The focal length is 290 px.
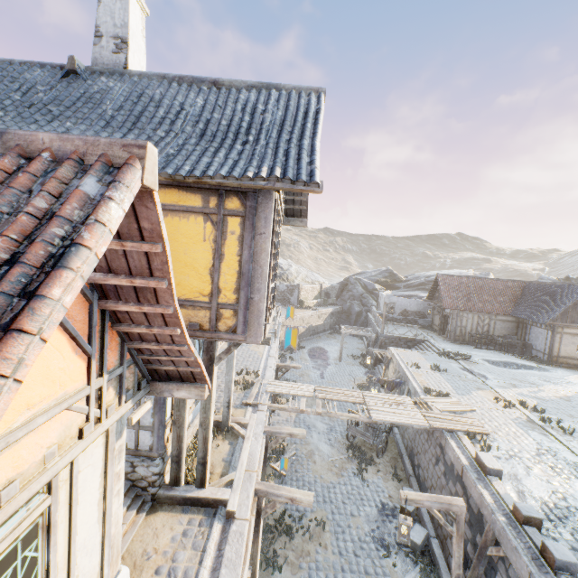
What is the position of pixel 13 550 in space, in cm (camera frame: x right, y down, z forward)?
(-259, 246, 272)

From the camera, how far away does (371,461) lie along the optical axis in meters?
13.7

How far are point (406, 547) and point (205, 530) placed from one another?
7471 millimetres

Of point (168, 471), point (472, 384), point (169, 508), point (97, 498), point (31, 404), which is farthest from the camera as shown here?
point (472, 384)

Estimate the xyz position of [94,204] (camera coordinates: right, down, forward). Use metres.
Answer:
(-1.30, -0.56, 1.93)

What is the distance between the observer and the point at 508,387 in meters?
15.7

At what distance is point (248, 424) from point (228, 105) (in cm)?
917

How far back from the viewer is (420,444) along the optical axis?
1263cm

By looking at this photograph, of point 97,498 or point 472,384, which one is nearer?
point 97,498

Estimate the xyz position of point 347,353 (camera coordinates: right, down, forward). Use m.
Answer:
(6.24, 6.92, 30.97)

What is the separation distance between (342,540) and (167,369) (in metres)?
9.34

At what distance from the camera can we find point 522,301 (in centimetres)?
2522

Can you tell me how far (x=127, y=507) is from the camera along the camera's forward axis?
6047mm

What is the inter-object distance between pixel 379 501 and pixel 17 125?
51.3 ft

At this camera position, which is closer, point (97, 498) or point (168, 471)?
point (97, 498)

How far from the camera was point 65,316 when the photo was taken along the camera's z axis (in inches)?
110

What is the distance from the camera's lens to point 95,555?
4.03 meters

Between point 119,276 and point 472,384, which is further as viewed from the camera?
point 472,384

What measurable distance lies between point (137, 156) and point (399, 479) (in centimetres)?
1493

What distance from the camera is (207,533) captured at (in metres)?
5.89

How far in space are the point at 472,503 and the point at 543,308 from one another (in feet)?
67.6

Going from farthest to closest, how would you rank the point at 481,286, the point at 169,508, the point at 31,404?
1. the point at 481,286
2. the point at 169,508
3. the point at 31,404

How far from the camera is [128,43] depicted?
24.1 feet
